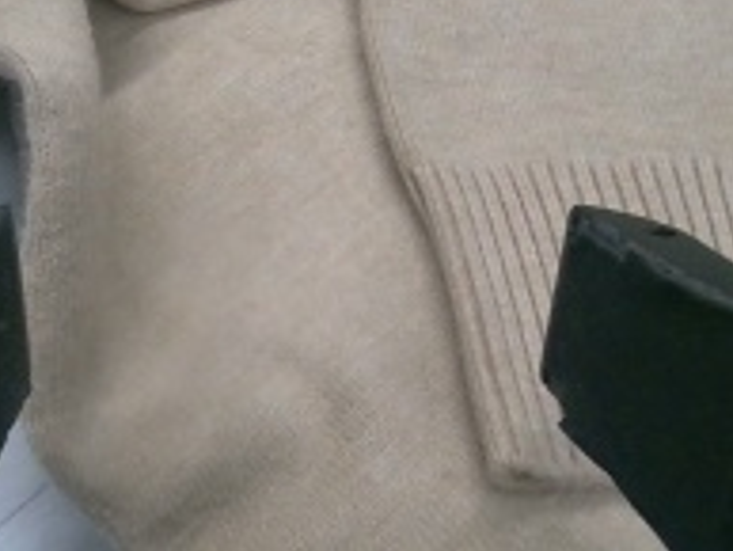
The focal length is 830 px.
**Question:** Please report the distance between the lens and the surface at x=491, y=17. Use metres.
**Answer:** 0.189

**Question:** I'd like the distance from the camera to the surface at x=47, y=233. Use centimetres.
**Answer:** 13.6

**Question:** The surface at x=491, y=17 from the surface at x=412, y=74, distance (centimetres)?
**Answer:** 2.4

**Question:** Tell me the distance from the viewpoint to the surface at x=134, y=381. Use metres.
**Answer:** 0.132

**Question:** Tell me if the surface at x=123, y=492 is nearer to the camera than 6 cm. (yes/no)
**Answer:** no

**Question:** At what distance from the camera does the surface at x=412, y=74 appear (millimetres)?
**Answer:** 178

